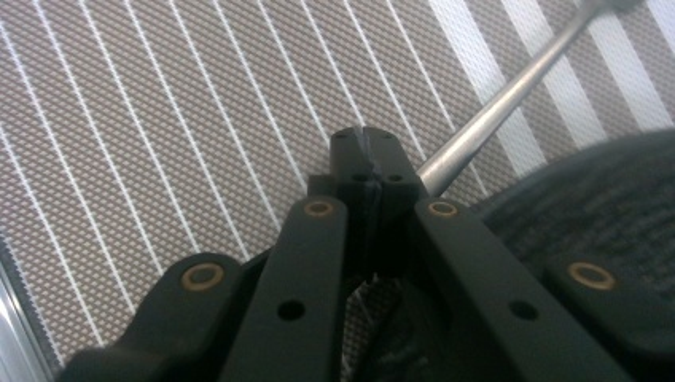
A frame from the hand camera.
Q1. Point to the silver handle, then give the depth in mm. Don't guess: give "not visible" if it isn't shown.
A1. x=510, y=91, 112 millimetres

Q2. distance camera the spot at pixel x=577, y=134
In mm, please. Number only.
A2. 113

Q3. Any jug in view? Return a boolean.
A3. false

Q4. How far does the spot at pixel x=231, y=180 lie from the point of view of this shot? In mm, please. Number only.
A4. 106

